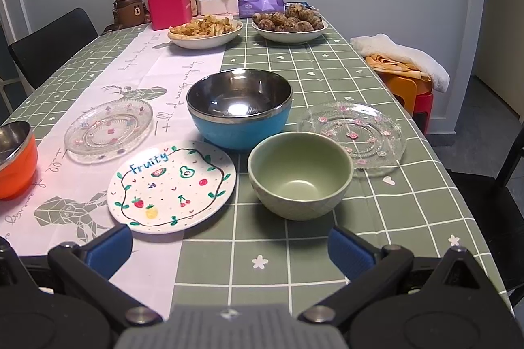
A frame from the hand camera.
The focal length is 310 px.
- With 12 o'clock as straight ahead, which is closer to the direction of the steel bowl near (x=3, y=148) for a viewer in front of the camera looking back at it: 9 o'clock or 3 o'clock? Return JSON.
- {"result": "3 o'clock"}
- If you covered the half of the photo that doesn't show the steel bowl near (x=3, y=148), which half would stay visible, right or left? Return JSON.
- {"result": "left"}
